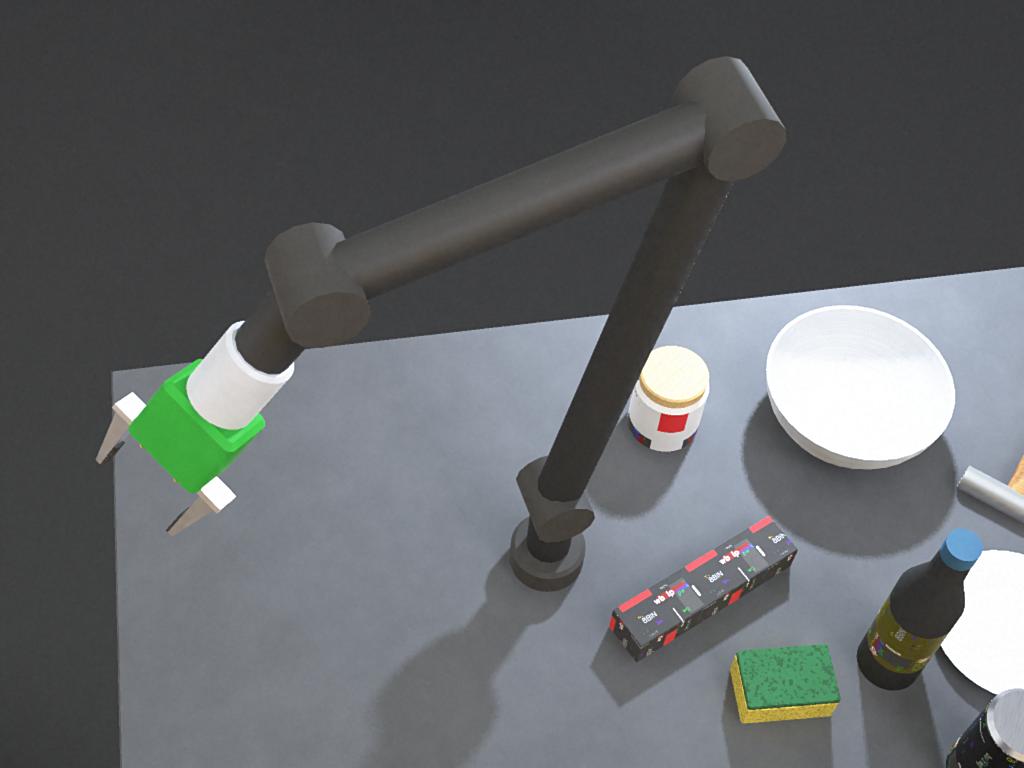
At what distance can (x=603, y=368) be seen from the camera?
3.605ft

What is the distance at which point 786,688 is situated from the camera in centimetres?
126.2

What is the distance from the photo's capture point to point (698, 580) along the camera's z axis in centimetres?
132.4

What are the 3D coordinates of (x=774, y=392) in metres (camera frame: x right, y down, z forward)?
(0.274, 0.009, 1.454)

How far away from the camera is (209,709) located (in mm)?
1265

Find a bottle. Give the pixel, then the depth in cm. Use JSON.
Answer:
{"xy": [918, 614], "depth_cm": 119.3}

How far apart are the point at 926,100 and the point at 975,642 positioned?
197.5 cm

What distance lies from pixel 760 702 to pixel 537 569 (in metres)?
0.238

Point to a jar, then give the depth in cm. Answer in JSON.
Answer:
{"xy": [668, 399], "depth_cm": 137.1}

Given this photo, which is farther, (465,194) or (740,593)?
(740,593)

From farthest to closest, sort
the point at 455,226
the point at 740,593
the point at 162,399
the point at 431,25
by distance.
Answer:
the point at 431,25 → the point at 740,593 → the point at 162,399 → the point at 455,226

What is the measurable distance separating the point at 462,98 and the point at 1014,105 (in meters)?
1.208

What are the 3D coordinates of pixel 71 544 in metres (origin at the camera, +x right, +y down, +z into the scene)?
(-0.736, 0.268, 2.332)

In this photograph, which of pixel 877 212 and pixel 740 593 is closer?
pixel 740 593

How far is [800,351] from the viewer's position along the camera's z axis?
149.0 cm

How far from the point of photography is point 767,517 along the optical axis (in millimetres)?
1367

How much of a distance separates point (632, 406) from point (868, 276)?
1.466 meters

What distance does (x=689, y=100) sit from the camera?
910mm

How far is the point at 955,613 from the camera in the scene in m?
1.190
